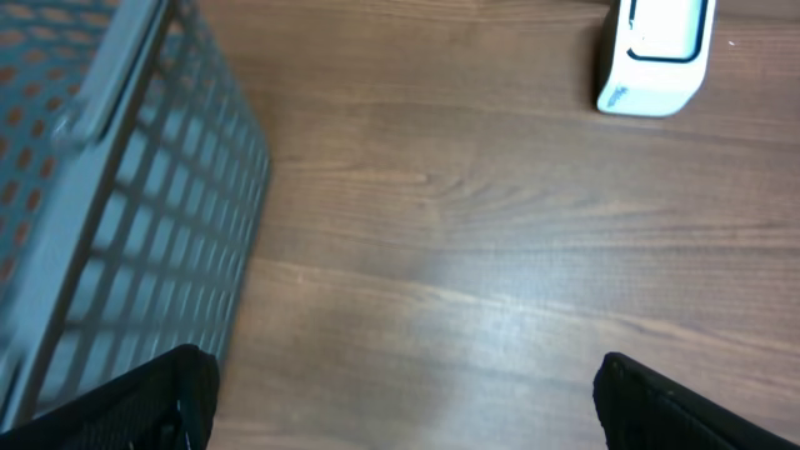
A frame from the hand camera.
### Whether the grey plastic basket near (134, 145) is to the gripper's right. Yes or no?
No

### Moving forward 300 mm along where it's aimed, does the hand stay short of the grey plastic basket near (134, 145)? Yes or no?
No

